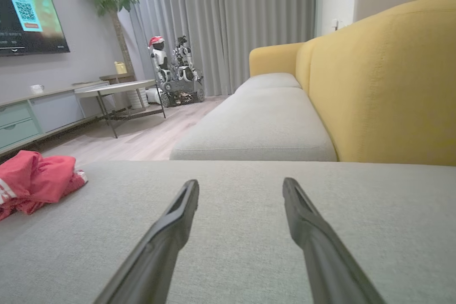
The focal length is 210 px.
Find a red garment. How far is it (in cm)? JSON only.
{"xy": [32, 180], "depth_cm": 37.1}
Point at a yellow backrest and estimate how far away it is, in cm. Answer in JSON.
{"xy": [409, 72], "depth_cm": 43.1}
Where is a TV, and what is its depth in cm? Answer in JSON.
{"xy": [13, 25], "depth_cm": 178.6}
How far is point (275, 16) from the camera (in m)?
3.132
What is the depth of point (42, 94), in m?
1.848
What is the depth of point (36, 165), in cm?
38.6
